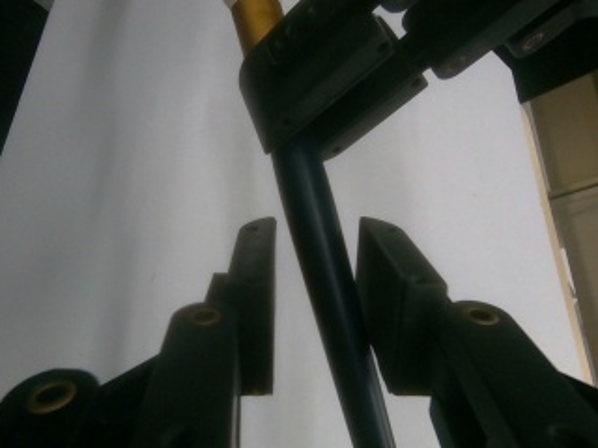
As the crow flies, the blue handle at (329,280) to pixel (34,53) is 14.2 cm.
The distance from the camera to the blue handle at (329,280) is 8.6 cm.
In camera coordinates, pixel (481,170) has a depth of 38.3 cm.
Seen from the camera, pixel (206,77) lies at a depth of 19.5 cm.
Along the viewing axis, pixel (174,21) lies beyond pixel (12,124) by 5.5 cm.
